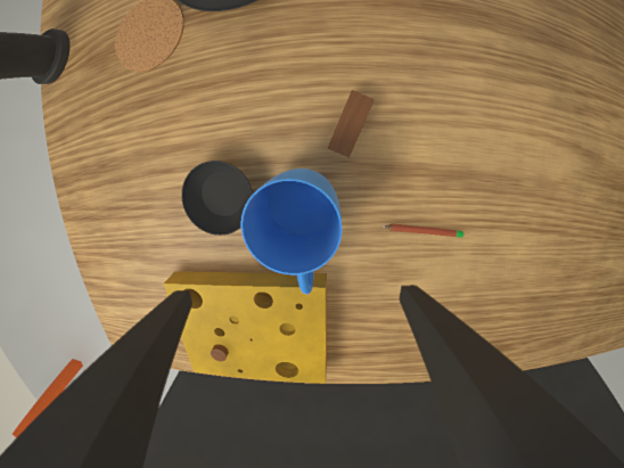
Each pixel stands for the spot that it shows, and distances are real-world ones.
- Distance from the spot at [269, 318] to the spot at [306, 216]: 13.6 centimeters
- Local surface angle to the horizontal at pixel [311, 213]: 0°
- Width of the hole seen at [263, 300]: 2.5 centimeters
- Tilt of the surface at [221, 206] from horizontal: 0°
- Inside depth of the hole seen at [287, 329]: 0.9 centimeters
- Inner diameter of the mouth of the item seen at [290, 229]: 8.5 centimeters
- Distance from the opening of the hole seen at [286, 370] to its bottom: 1.9 centimeters
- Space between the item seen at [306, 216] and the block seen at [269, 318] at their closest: 1.0 centimeters
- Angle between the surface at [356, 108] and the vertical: 90°
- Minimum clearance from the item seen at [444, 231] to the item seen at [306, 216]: 5.6 centimeters
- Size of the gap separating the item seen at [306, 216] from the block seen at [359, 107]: 2.8 centimeters
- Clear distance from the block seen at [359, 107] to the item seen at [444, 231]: 9.0 centimeters
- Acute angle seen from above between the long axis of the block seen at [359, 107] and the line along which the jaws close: 68°
